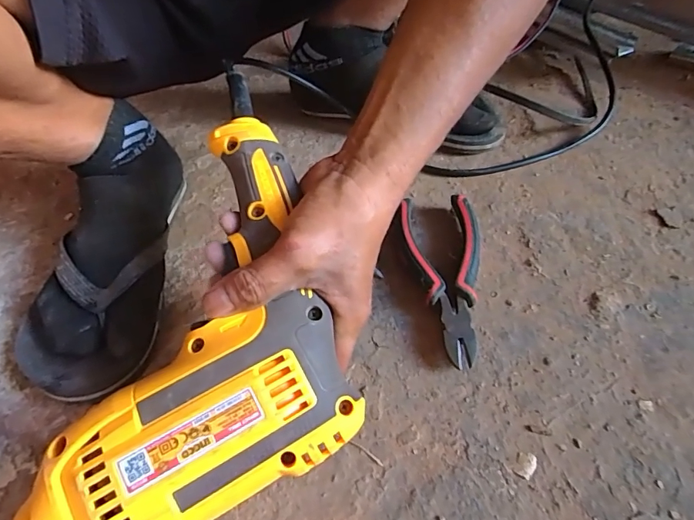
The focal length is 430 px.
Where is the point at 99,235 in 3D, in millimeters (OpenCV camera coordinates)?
(-189, -19, 341)

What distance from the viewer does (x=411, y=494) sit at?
0.818 feet

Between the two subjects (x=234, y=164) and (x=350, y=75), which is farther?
(x=350, y=75)

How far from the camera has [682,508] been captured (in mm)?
226

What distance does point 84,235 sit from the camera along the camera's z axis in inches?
13.56

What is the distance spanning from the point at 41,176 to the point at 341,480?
18.63 inches

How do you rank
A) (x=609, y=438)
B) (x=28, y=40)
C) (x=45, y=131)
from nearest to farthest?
(x=28, y=40)
(x=609, y=438)
(x=45, y=131)

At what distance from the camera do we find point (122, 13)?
0.260m

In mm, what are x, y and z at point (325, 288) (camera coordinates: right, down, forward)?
(-11, 16, 242)

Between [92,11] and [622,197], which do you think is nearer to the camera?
[92,11]

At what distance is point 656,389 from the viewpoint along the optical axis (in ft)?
0.879

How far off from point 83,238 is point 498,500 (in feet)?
1.124

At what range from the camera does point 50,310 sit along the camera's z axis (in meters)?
0.327

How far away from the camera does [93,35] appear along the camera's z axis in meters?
0.248

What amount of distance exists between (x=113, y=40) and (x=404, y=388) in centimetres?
27.8

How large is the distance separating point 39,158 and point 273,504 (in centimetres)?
26.9

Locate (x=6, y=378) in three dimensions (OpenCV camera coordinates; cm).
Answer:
(-24.6, 8.6, 32.8)

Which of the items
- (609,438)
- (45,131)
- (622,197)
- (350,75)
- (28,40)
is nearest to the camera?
(28,40)

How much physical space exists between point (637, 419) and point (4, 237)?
0.554 metres

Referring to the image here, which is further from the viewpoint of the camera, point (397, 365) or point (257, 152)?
point (397, 365)

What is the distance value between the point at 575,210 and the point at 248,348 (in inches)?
11.93

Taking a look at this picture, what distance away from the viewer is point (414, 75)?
0.802 feet

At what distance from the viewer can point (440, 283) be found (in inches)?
12.52
